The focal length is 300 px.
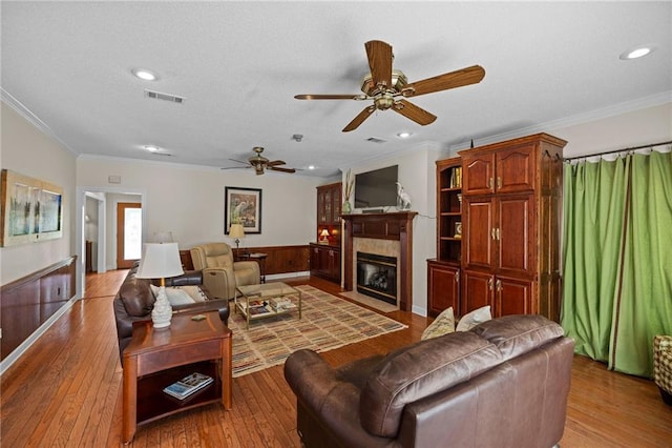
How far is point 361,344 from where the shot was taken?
3.46 meters

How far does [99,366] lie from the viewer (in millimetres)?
2871

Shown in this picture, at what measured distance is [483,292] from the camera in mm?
3633

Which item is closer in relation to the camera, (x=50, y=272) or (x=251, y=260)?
(x=50, y=272)

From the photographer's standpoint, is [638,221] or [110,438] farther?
[638,221]

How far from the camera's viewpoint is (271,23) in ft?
5.85

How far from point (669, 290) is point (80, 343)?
593 centimetres

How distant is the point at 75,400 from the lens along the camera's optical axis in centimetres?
234

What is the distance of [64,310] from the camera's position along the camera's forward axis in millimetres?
4465

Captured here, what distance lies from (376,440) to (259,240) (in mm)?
6379

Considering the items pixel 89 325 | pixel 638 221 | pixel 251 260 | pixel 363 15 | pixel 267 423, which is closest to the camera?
pixel 363 15

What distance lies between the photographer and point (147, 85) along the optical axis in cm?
262

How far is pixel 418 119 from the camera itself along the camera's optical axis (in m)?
2.59

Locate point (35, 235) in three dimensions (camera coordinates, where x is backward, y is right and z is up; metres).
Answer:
(-3.40, -3.40, -0.12)

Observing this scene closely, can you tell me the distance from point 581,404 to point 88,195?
950 cm

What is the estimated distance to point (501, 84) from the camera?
257 centimetres

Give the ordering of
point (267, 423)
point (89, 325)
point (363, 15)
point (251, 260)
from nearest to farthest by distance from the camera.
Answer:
point (363, 15) → point (267, 423) → point (89, 325) → point (251, 260)

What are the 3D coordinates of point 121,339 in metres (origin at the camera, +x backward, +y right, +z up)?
(-2.49, -1.78, -0.95)

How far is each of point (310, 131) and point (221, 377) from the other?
9.79 ft

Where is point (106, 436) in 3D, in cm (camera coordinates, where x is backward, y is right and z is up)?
(-196, -149, -138)

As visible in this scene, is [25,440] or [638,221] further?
[638,221]

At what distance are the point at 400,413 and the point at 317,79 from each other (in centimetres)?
236

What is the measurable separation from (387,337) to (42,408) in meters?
3.17
